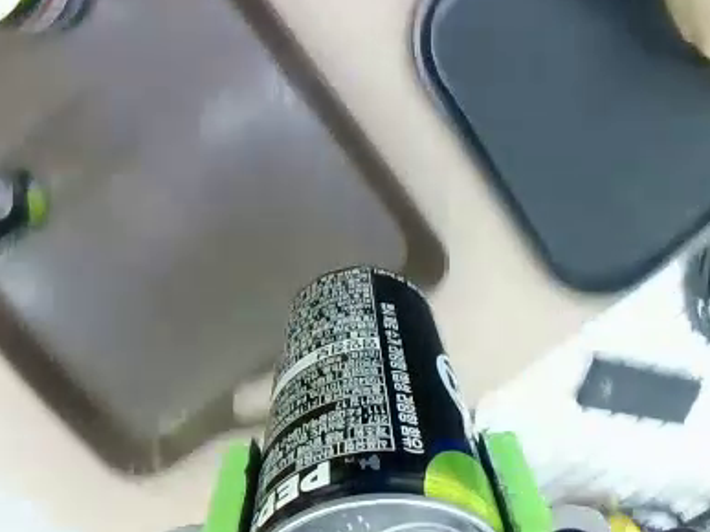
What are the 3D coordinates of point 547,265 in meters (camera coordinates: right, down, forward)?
(0.133, -0.001, 0.446)

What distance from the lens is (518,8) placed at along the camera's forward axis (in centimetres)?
39.6

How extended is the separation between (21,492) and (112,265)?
21.8 cm

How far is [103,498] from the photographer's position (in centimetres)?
47.5

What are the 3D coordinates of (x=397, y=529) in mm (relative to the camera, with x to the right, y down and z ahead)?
(7, 43, 103)

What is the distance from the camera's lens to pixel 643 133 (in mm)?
432

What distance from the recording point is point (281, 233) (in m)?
0.42

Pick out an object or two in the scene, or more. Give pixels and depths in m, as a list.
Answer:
- slim black Pepsi can (356, 373): 0.140 m
- large brown rectangular tray (221, 224): 0.418 m

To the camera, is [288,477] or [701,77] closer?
[288,477]

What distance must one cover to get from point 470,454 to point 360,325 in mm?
48

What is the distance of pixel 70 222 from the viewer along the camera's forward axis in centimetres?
40.4

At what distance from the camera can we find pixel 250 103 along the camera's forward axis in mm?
396

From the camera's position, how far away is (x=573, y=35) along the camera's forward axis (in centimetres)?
40.6

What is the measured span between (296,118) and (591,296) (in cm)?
24.1

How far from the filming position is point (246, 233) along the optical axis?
0.42 m

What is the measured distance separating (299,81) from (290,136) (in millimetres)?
35

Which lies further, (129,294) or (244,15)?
(129,294)

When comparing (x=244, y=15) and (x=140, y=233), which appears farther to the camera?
(x=140, y=233)
